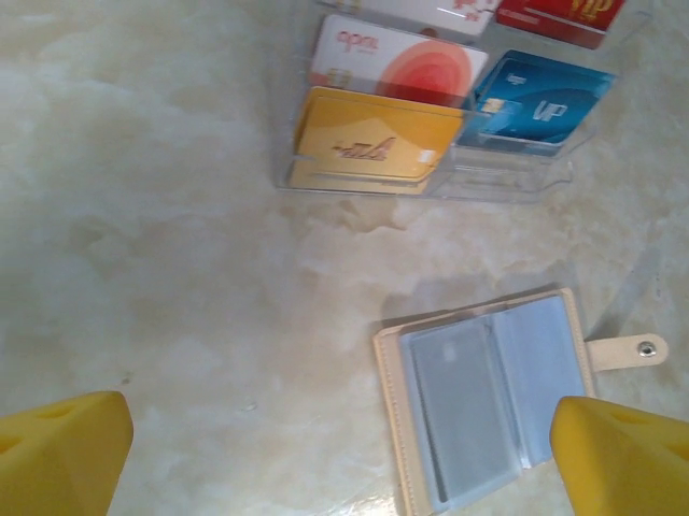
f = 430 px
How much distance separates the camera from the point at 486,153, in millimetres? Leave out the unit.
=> 297
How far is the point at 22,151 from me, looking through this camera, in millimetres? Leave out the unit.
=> 187
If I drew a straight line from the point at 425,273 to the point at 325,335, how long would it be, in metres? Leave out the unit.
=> 0.076
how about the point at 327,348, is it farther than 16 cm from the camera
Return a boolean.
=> True
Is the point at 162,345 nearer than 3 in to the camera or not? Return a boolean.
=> False
